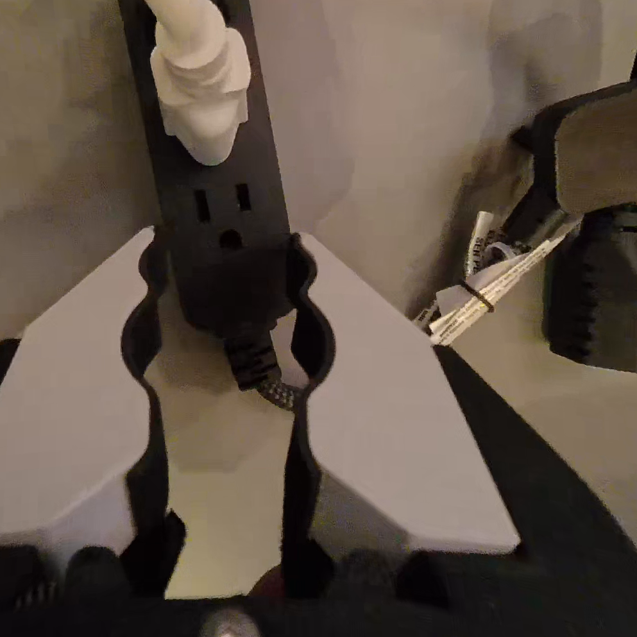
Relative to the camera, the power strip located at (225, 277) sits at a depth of 156 millimetres.
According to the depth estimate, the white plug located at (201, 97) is 112 millimetres from the camera.
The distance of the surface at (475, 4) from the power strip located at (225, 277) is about 133 millimetres.
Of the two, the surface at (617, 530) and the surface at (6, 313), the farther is the surface at (6, 313).
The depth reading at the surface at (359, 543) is 72 millimetres.
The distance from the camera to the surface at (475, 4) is 190 millimetres.
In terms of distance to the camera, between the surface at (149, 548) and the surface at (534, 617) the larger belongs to the surface at (149, 548).
